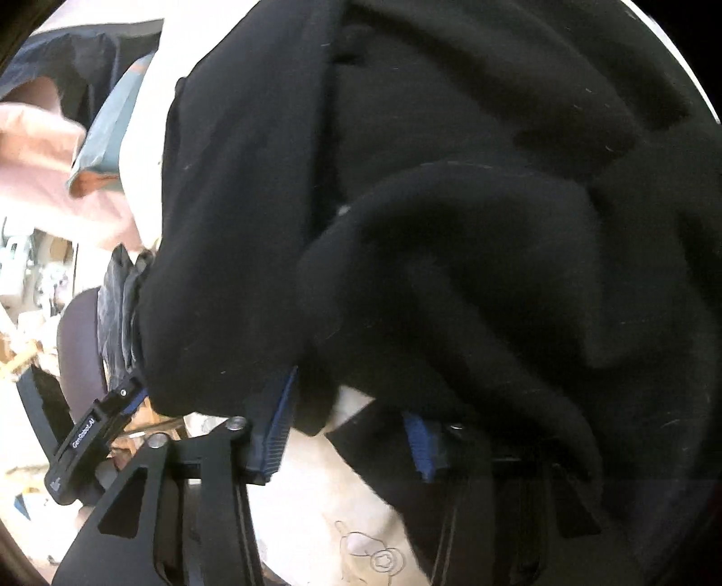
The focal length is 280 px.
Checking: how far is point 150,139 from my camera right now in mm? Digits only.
333

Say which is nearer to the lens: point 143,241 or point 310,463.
point 310,463

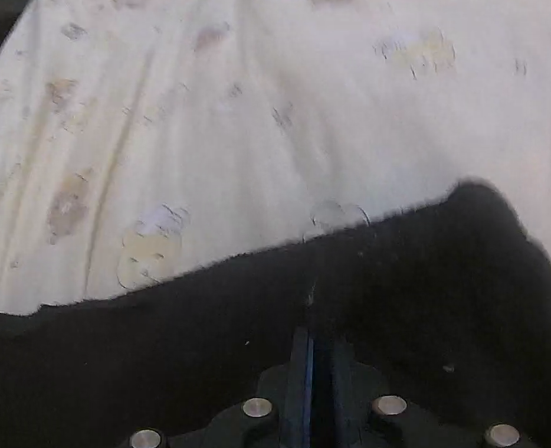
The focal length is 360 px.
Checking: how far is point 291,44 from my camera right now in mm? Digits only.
285

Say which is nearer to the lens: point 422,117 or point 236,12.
point 422,117

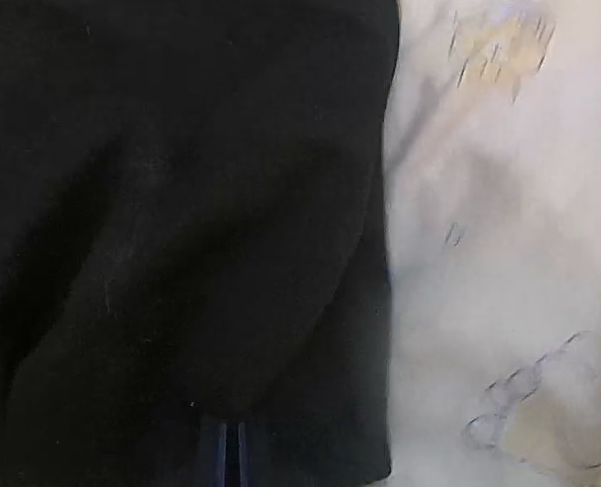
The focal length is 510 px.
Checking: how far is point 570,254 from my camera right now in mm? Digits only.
150

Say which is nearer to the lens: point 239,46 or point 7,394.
point 7,394

